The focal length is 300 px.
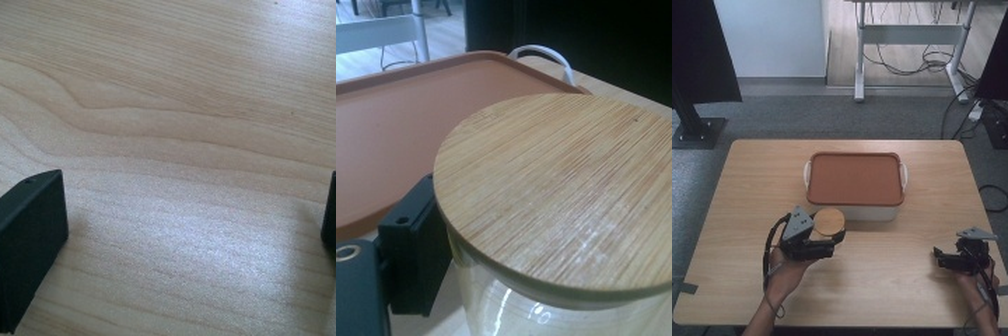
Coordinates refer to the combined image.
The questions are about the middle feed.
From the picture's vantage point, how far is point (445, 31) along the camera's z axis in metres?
2.968

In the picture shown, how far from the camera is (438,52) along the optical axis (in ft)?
8.195

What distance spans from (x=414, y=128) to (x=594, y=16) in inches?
42.27

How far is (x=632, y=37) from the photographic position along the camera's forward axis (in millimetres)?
984

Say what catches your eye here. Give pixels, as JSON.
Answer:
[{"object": "round bamboo lid", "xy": [584, 195]}, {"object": "glass jar", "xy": [518, 315]}]

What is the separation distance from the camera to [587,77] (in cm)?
56.9

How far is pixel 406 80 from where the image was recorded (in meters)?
0.319

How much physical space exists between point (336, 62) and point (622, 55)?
2.002 m

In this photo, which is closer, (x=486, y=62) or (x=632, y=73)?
(x=486, y=62)

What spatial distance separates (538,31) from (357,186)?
1367 millimetres

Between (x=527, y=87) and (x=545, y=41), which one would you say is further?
(x=545, y=41)

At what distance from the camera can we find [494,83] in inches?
12.47

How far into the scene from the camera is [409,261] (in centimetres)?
6.9

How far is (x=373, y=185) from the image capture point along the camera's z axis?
0.644 ft

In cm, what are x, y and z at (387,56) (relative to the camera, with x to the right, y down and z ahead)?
(-84.4, -81.2, 230.3)

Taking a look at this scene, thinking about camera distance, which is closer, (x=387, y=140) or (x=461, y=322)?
(x=461, y=322)

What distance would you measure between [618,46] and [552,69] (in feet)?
1.916

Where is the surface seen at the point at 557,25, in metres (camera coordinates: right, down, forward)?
(0.229, -0.601, 1.264)
